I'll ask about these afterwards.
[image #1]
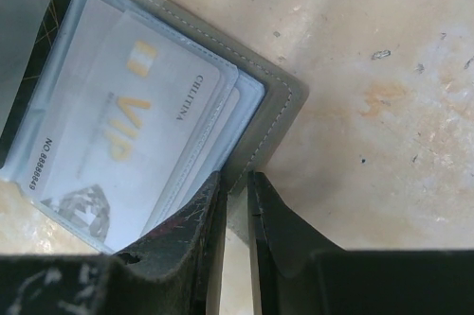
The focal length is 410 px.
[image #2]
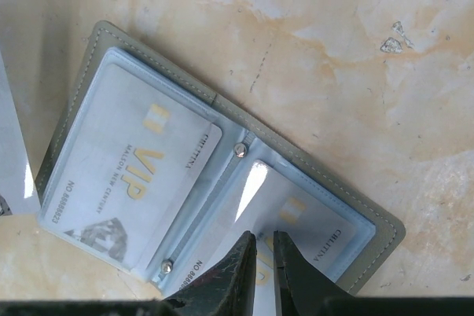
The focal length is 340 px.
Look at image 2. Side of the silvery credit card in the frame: left.
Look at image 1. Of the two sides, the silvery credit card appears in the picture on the left.
